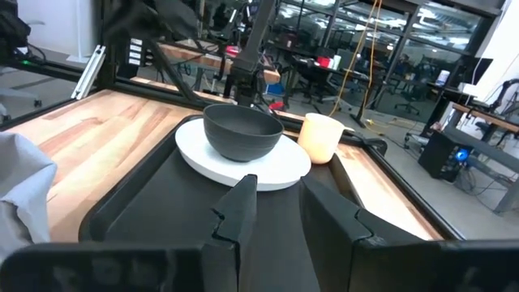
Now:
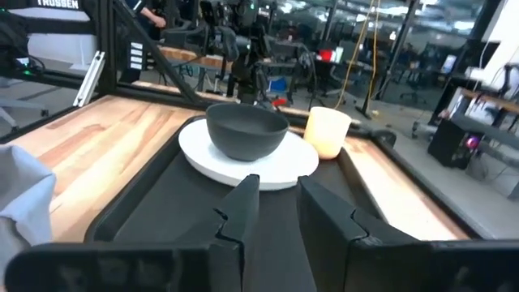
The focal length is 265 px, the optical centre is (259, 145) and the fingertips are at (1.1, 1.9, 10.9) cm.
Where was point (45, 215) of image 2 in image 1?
[44, 203]
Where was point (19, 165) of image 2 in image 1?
[20, 152]
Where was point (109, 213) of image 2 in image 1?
[103, 205]
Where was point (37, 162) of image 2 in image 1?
[39, 151]
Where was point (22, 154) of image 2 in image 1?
[24, 142]
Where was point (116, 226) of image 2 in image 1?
[111, 218]
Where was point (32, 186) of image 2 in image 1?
[33, 174]
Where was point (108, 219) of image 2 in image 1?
[103, 211]
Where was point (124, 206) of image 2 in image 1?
[119, 199]
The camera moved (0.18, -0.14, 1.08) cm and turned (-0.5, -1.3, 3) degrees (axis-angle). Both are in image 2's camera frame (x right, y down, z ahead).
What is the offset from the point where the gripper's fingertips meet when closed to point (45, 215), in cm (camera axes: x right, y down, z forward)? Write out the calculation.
In image 1: (44, 203)
Lens distortion: small
Corrected for the turn = (44, 203) rotated by (0.5, 1.3, -3) degrees = (57, 210)
Shift in x = 57 - 45 = 12 px
Pixels from centre = 57 - 259 = -202 px
Depth = (focal length × move right - pixels from centre × move ahead) / shift = (265 × 0.18 - (-202) × 1.08) / 12 = (47.7 - (-218.16)) / 12 = 265.86 / 12 = 22.2 cm
Right of the camera ≈ -18.1 cm
Down from the camera ≈ 6.0 cm
From the fingertips = (right, down, depth) - fingertips = (-18.1, 6.0, 22.2) - (1.1, 1.9, 10.9) = (-19.2, 4.1, 11.3) cm
Would closing now pinch that exact spot? no
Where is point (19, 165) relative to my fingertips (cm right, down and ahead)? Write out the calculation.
In image 1: (20, 152)
Lens distortion: small, but the shift is too small to rely on once the turn is undone
Estimated depth ≈ 22.0 cm
Right of the camera ≈ -20.2 cm
Down from the camera ≈ 1.7 cm
From the fingertips = (right, down, depth) - fingertips = (-20.2, 1.7, 22.0) - (1.1, 1.9, 10.9) = (-21.3, -0.2, 11.1) cm
Would closing now pinch that exact spot? no
